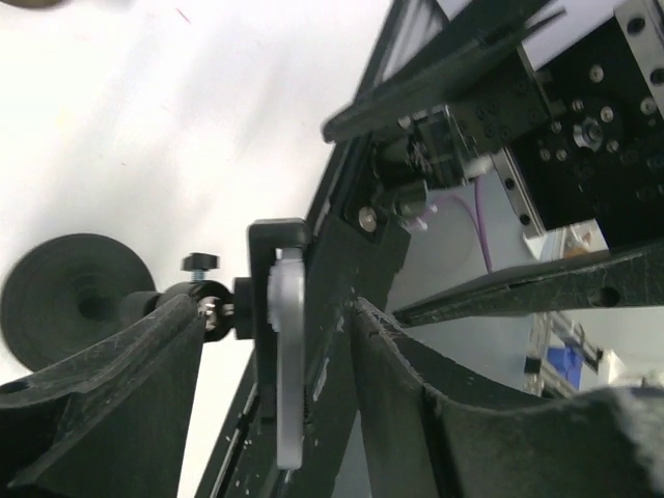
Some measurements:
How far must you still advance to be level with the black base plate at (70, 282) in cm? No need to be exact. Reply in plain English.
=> Projected onto the approach axis, the distance from the fingertips to the black base plate at (70, 282) comes to 11 cm.
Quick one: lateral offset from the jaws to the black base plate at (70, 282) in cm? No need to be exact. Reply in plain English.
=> The horizontal offset in the image from the tool tip to the black base plate at (70, 282) is 16 cm to the left.
